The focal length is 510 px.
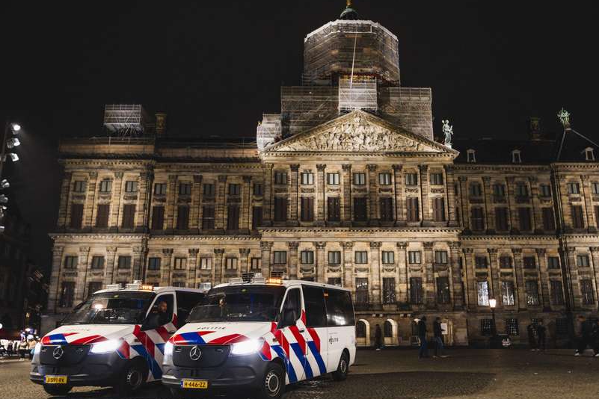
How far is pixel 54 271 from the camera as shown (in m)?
45.9

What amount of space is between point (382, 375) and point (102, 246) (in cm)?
3598

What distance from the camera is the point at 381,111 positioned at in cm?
4932

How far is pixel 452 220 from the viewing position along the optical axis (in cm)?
4484

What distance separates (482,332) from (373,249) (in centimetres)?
1289

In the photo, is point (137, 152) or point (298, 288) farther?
point (137, 152)

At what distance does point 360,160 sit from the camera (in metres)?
45.8

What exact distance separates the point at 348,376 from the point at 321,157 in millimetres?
30775

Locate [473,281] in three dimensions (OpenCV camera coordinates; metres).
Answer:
(16.20, 7.61, 47.72)

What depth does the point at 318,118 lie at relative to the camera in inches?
1935

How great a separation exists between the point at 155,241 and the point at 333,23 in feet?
92.3

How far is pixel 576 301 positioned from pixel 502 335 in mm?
10886

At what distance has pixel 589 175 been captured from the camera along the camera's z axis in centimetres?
4938

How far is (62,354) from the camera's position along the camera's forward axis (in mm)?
11960

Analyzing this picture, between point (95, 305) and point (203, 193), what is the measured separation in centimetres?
3496

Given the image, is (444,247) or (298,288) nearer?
(298,288)

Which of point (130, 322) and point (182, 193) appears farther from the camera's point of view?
point (182, 193)

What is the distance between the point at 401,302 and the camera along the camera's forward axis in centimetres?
4306

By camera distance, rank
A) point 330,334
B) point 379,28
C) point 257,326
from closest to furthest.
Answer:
point 257,326 < point 330,334 < point 379,28

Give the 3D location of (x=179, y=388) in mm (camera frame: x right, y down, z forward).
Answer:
(-2539, 3997, 10871)

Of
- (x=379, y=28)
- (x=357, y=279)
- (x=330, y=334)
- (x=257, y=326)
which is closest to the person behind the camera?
(x=257, y=326)

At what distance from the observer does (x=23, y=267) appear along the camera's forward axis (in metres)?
58.9

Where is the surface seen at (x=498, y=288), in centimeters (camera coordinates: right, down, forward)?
(1850, 823, 4773)
